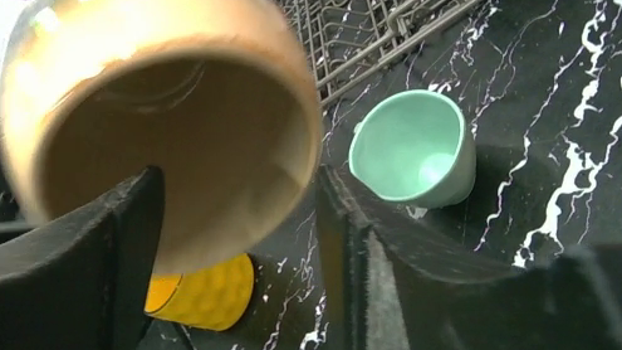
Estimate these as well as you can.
Scanning the picture right to left like Arabic text, which would you reach first, the yellow cup seen at (201,291) or the mint cup seen at (414,147)?

The mint cup

Pulled directly away from the camera, would the mint cup seen at (414,147) lead the way ahead of the cream mug?

Yes

With a depth crop keeping only points farther than some threshold, which of the mint cup seen at (414,147) or the cream mug could be kept while the other is removed?

The mint cup

In the camera image, which one lacks the other on its left side: the cream mug or the mint cup seen at (414,147)?

The cream mug

